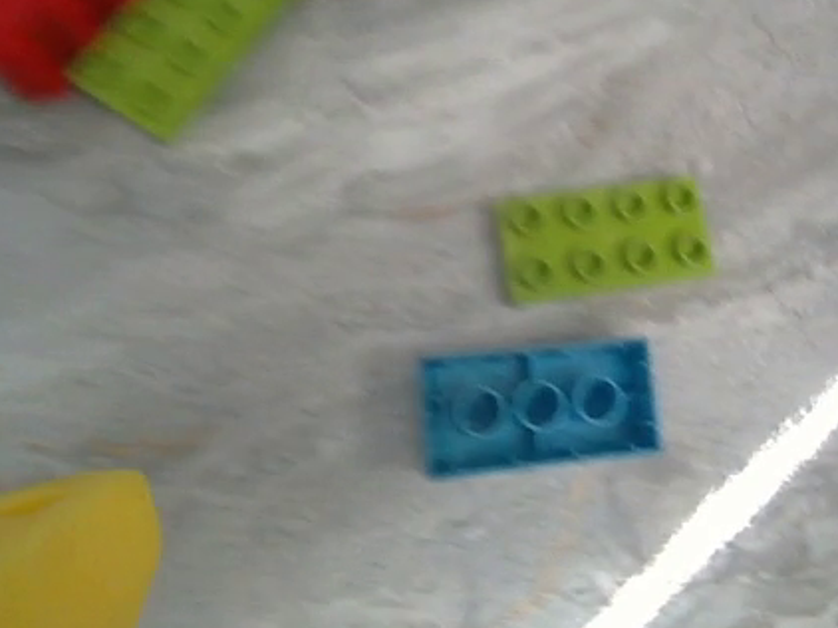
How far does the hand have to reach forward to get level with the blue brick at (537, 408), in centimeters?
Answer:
10.1 centimeters along the approach axis.
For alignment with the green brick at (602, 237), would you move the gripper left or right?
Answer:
I'm going with right.
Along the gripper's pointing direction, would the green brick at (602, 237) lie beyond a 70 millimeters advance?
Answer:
yes
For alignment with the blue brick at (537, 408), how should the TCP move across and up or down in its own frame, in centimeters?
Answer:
Move 0.1 centimeters left and 6.6 centimeters down.
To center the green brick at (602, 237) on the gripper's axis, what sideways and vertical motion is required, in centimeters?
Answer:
You'd move 1.9 centimeters right and 3.4 centimeters down.
